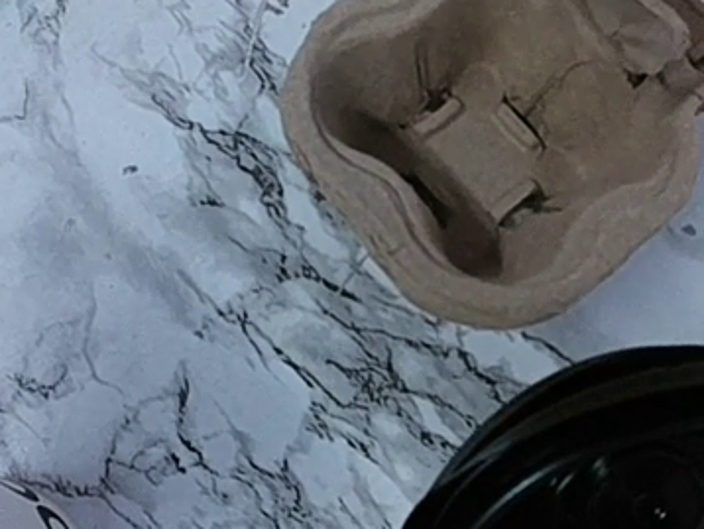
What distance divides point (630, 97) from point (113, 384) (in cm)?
18.3

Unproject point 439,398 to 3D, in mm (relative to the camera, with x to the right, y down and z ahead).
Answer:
(27, 42, 208)

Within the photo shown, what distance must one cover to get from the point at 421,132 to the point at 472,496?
0.469 ft

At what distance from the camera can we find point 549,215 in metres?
0.188

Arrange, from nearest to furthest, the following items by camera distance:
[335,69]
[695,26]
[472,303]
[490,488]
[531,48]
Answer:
1. [490,488]
2. [472,303]
3. [335,69]
4. [531,48]
5. [695,26]

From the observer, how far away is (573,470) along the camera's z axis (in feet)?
0.305

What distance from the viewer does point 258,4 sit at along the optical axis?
24.6 cm

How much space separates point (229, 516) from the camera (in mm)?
196

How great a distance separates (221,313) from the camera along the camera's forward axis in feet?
0.698

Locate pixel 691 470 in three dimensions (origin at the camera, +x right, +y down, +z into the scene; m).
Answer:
(0.050, 0.031, 0.090)

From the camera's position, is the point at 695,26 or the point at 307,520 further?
the point at 695,26

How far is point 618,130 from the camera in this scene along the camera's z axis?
0.196 meters

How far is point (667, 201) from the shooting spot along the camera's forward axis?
0.170 metres

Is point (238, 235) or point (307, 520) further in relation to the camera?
point (238, 235)

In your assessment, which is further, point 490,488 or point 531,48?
point 531,48

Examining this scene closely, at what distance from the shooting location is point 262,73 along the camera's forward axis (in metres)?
0.237

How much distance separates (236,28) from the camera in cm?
24.2

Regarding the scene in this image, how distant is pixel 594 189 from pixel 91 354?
164 millimetres

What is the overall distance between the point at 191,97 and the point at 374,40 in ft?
0.267

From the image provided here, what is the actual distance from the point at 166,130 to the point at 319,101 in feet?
0.247

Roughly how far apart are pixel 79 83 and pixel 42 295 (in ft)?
0.263

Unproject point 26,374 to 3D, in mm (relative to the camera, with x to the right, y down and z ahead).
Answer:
(-108, 35, 205)

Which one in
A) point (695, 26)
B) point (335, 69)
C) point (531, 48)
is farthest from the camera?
point (695, 26)
